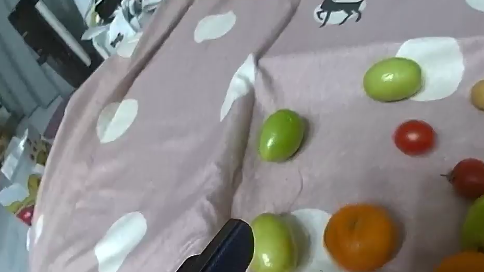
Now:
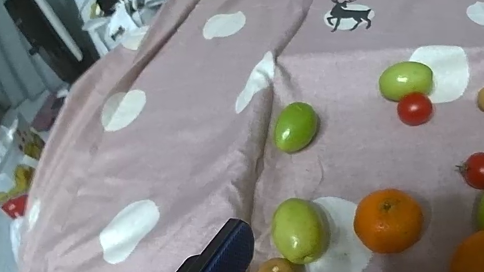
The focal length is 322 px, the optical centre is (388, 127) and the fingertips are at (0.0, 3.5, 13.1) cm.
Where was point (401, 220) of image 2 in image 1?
[371, 239]
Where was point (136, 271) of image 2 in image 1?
out of view
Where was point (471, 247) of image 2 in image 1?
out of view
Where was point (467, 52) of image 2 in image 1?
[460, 43]
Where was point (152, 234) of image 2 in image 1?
[138, 248]
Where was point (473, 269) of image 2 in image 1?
out of view
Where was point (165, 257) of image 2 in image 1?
[149, 271]
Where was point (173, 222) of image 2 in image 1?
[155, 237]
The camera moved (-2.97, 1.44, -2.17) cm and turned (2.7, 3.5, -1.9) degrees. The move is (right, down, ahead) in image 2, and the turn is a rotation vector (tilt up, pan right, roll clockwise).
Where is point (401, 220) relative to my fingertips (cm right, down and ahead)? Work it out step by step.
Same point in image 1: (371, 239)
Lens distortion: small
Corrected for the turn = (371, 239) rotated by (-2.7, -3.5, 1.9) degrees = (347, 256)
Shift in x = 347 - 401 = -54 px
Pixels from centre = 347 - 388 = -41 px
Depth = (focal length * move right - pixels from centre * move ahead) / shift = (322 * (-2.97) - (-41) * (-2.17)) / (-54) = (-956.34 - 88.97) / (-54) = -1045.31 / (-54) = 19.4 cm
Right of the camera: about 0.8 cm
Down from the camera: about 5.8 cm
From the fingertips = (right, down, depth) - fingertips = (0.8, 5.8, 19.4) - (0.0, 3.5, 13.1) = (0.8, 2.3, 6.3) cm
Between the fingers? no
